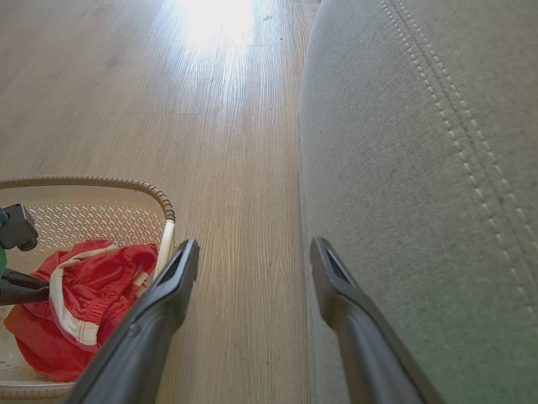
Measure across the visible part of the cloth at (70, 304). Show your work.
Actual size ≈ 17.1 cm
Opposite edges: (27, 361), (116, 246)
Apparent size = √((116 - 27)² + (361 - 246)²) = 145 px
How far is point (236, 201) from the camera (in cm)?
50.7
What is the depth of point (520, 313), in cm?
8.6
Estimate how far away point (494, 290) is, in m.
0.094
